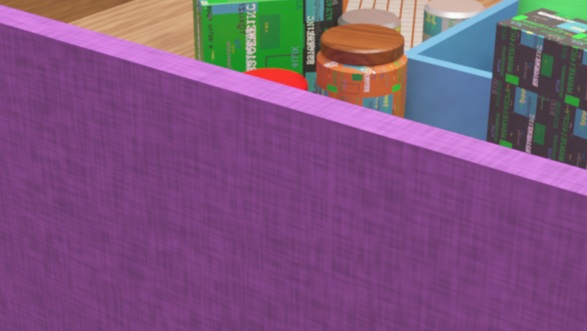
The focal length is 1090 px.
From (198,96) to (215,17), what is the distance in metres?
0.549

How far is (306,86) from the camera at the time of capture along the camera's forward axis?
3.257ft

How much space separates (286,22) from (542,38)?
0.293 metres

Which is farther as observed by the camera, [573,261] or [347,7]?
[347,7]

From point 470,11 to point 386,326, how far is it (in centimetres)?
72.2

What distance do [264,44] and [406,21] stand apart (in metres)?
0.433

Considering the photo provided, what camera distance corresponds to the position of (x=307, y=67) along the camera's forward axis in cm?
115.1

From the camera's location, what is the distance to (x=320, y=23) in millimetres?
1132

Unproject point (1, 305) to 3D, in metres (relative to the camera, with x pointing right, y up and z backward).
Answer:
(-0.181, -0.087, -0.672)

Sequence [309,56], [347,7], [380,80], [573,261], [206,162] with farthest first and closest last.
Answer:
1. [347,7]
2. [309,56]
3. [380,80]
4. [206,162]
5. [573,261]

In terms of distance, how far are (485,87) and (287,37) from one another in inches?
8.00

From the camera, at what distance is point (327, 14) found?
1132 millimetres

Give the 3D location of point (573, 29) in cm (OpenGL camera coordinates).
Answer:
(22.2, 10.8, -86.2)

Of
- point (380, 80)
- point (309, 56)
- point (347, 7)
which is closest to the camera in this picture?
point (380, 80)

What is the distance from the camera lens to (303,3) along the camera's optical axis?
1120 mm

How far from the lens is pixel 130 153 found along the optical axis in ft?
1.788

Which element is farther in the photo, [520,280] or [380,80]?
[380,80]

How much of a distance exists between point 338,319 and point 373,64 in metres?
0.489

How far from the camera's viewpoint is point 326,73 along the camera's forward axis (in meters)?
0.974

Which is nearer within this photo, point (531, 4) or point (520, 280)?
point (520, 280)

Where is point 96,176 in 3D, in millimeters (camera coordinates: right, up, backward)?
(-103, -6, -569)

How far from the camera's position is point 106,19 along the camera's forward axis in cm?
150.4

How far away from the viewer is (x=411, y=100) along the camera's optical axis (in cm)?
104.1
